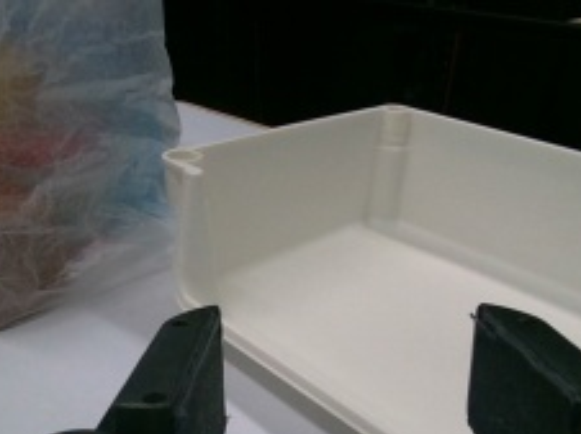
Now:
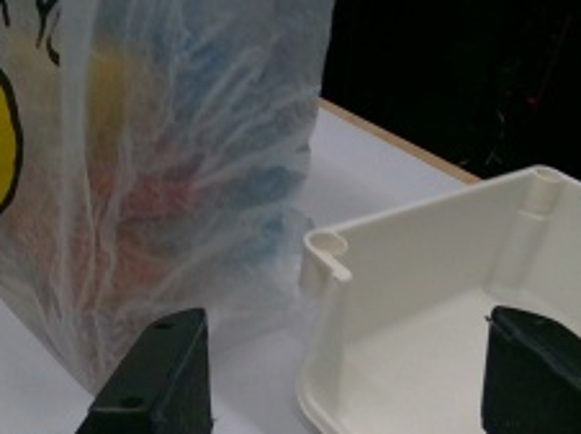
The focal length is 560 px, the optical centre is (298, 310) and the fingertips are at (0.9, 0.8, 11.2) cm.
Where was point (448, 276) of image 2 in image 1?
[323, 208]
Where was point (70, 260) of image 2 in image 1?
out of view
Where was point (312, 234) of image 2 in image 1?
[169, 152]
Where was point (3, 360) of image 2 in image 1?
out of view
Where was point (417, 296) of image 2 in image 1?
[295, 226]
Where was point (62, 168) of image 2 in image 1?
out of view
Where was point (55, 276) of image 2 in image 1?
out of view
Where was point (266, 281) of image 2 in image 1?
[148, 220]
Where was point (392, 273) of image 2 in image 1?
[261, 198]
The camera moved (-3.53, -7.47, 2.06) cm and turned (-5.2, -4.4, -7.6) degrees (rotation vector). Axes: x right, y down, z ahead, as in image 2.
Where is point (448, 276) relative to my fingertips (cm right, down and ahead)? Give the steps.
Same point in image 1: (323, 208)
Lens distortion: small
Corrected for the turn = (323, 208) rotated by (5.2, 4.4, 7.6) degrees = (384, 161)
Shift in y = 161 − 276 = -115 px
Pixels from centre = 161 − 310 = -149 px
Depth = (focal length × move down − pixels from centre × move ahead) ÷ shift = (560 × (-7.47) − (-149) × 2.06) ÷ (-115) = (-4183.2 − (-306.94)) ÷ (-115) = -3876.26 ÷ (-115) = 33.7 cm
Right of the camera = (x − centre x) × depth ÷ focal length = (448 − 298) × 33.7 ÷ 560 = 9.0 cm
Down from the camera = (y − centre y) × depth ÷ focal length = (276 − 310) × 33.7 ÷ 560 = -2.0 cm
From the fingertips = (right, down, depth) − fingertips = (9.0, -2.0, 33.7) − (0.9, 0.8, 11.2) = (8.1, -2.8, 22.5) cm
If I closed now, would that point be between the fingertips? no
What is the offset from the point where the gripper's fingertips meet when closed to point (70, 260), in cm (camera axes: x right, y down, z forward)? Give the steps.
Same point in image 1: out of view, so can't triangulate
Estimated depth ≈ 21.4 cm
Right of the camera = (x − centre x) × depth ÷ focal length = (70 − 298) × 21.4 ÷ 560 = -8.7 cm
Down from the camera = (y − centre y) × depth ÷ focal length = (260 − 310) × 21.4 ÷ 560 = -1.9 cm
From the fingertips = (right, down, depth) − fingertips = (-8.7, -1.9, 21.4) − (0.9, 0.8, 11.2) = (-9.6, -2.7, 10.2) cm
If I closed now, would that point be between the fingertips? no
